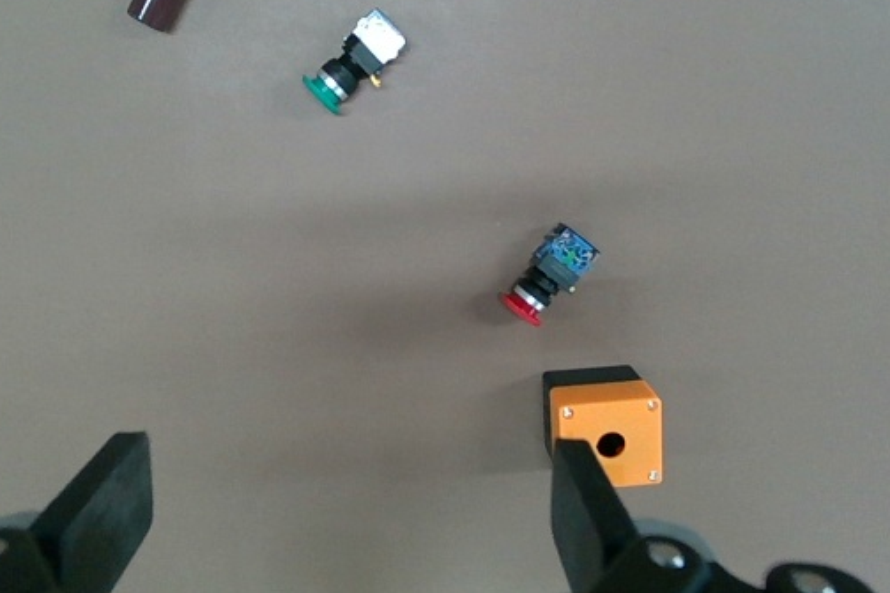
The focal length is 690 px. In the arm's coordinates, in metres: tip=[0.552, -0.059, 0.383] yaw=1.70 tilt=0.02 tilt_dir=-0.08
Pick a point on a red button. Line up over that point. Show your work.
Red button: pixel (547, 275)
Going straight down, the gripper lands at: (386, 211)
Error right in the picture ≈ 0.124 m
Error up in the picture ≈ -0.047 m
Picture right, in the arm's axes = (cos(yaw), sin(yaw)) = (cos(1.70), sin(1.70)) = (-0.129, 0.992)
Picture up, in the arm's axes = (-sin(yaw), cos(yaw)) = (-0.992, -0.129)
Move = error right × picture right + error up × picture up = 0.124 × (-0.129, 0.992) + (-0.047) × (-0.992, -0.129) = (0.031, 0.129) m
Goal = tip + move = (0.552, -0.059) + (0.031, 0.129) = (0.583, 0.070) m
Distance to move = √(0.031² + 0.129²) = 0.133 m
Lined up already (within 0.02 m)? 0.133 ≥ 0.02, so no
